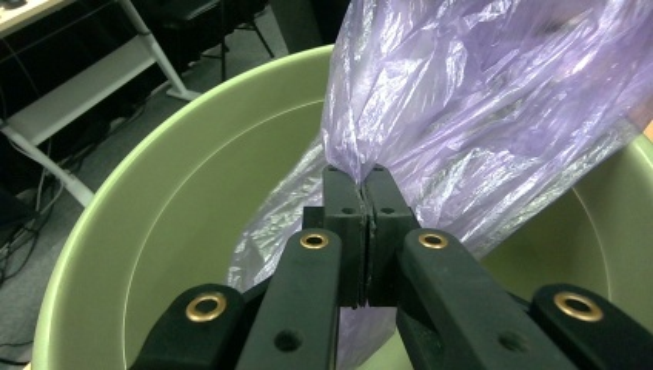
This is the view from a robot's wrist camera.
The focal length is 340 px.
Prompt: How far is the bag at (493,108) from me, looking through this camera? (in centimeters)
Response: Roughly 12.8 cm

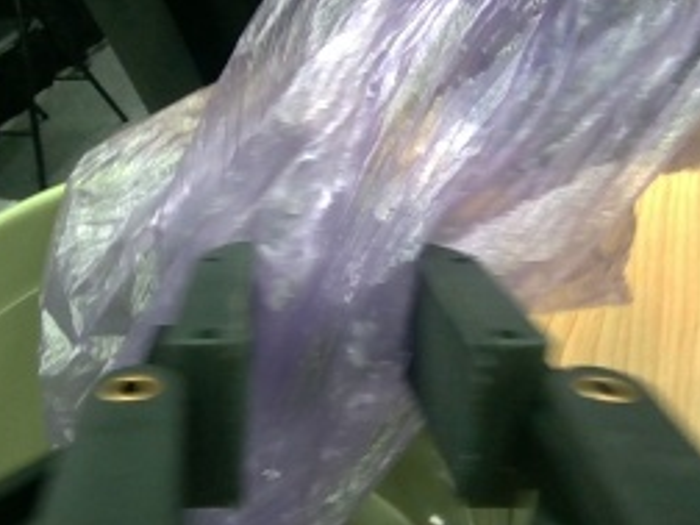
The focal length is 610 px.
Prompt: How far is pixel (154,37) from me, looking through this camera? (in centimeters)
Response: Roughly 136.5 cm

